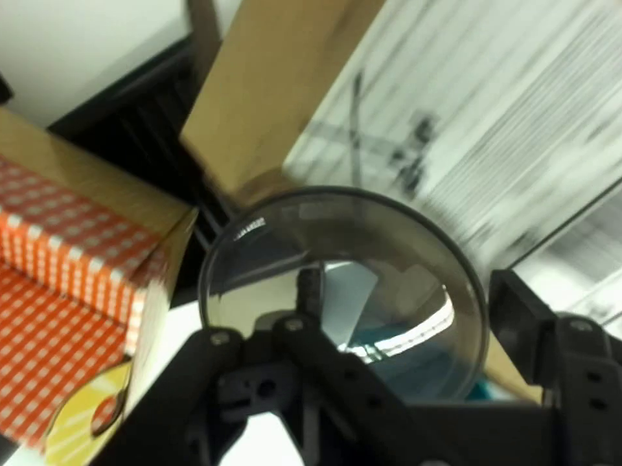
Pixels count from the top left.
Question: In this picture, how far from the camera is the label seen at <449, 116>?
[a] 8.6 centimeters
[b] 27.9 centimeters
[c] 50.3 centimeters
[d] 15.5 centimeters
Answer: d

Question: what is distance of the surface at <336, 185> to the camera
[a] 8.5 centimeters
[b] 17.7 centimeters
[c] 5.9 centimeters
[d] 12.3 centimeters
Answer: b

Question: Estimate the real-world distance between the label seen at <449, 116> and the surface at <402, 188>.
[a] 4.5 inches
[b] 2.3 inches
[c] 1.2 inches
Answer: c

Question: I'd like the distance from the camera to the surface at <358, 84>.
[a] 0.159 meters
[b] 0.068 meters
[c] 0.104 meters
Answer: a

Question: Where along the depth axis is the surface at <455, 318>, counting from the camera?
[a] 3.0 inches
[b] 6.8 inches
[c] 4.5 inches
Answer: b

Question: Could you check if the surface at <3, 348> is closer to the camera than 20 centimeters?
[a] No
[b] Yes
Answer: a

